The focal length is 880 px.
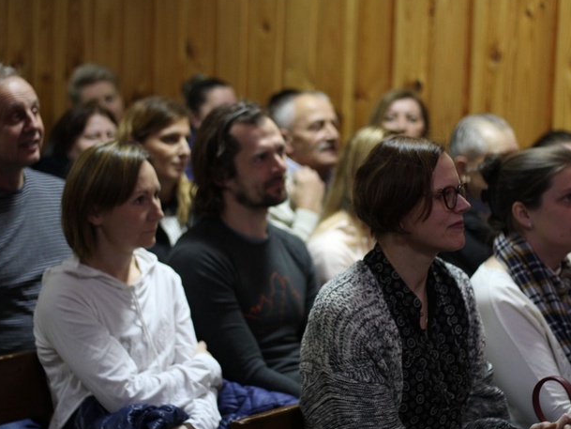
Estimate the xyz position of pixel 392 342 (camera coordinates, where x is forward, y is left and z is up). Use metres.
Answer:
(1.82, -0.22, -0.26)

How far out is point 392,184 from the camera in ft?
6.28

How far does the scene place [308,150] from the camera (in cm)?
399

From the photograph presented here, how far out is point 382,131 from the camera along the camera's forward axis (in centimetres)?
305

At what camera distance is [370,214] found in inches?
76.1

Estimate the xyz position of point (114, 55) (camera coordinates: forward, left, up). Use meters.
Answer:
(5.07, 0.98, 0.91)

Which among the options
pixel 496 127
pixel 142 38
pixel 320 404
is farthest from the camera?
pixel 142 38

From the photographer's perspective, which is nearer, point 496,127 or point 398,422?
point 398,422

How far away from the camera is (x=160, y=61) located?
4.96 meters

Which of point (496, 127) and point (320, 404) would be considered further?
point (496, 127)

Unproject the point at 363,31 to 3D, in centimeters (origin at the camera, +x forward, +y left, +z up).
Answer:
(421, -37, 87)

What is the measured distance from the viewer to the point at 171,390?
212 centimetres

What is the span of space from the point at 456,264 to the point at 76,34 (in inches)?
123

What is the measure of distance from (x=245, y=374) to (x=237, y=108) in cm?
89

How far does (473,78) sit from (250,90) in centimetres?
127

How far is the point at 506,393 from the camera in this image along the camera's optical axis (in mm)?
2254

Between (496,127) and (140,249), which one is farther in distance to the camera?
(496,127)

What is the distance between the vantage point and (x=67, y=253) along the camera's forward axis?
8.57ft

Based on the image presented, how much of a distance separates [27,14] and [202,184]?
115 inches

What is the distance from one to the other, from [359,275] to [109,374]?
63cm

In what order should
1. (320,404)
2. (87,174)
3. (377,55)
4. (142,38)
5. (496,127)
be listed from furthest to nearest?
(142,38) → (377,55) → (496,127) → (87,174) → (320,404)

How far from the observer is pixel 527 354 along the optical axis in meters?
2.25

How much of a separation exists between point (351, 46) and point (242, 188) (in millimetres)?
1746
